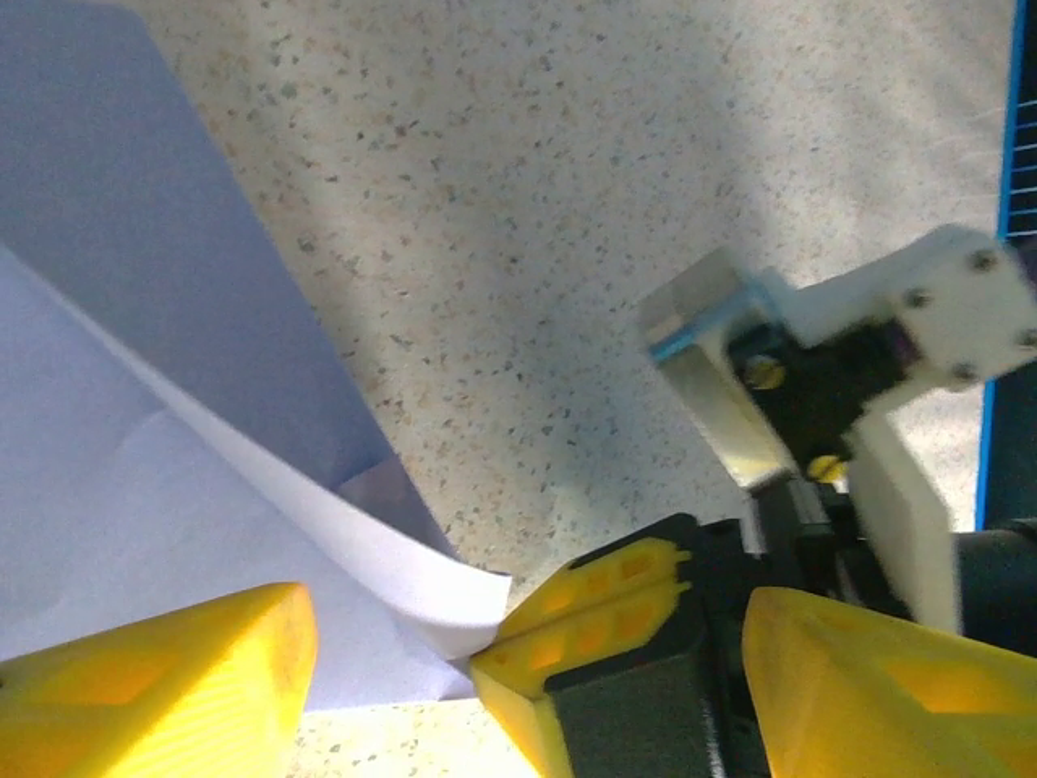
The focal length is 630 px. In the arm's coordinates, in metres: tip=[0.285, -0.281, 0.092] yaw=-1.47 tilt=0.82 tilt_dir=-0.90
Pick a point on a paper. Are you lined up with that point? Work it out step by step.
Paper: at (185, 422)
Going straight down, the gripper lands at: (312, 515)
Gap right in the image ≈ -0.027 m
Gap up in the image ≈ 0.025 m
Image right, in the arm's axes = (cos(yaw), sin(yaw)) = (cos(-1.47), sin(-1.47)) = (0.101, -0.995)
Image up, in the arm's axes = (-sin(yaw), cos(yaw)) = (0.995, 0.101)
Move = gap right × image right + gap up × image up = -0.027 × (0.101, -0.995) + 0.025 × (0.995, 0.101) = (0.022, 0.029) m
Target = tip + move = (0.285, -0.281) + (0.022, 0.029) = (0.307, -0.252) m
Distance to move = √(0.022² + 0.029²) = 0.036 m
Lined up (within 0.02 m)? 0.036 ≥ 0.02, so no
